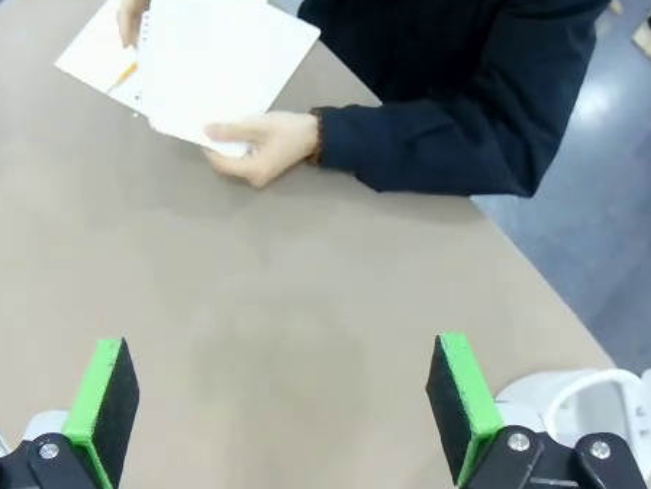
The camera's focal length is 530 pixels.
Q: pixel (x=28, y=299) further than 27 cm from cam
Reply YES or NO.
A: YES
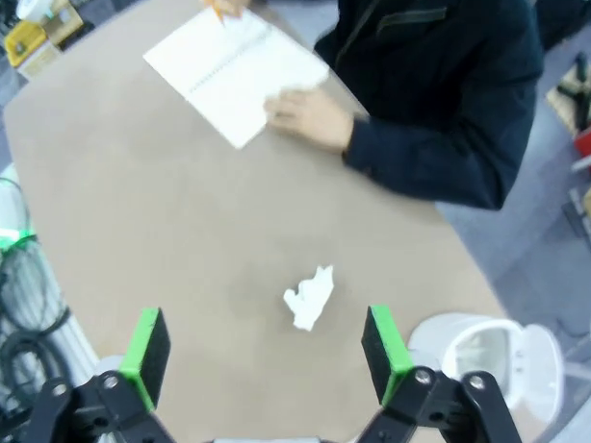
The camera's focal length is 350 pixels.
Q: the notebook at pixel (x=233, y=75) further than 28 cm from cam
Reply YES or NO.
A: YES
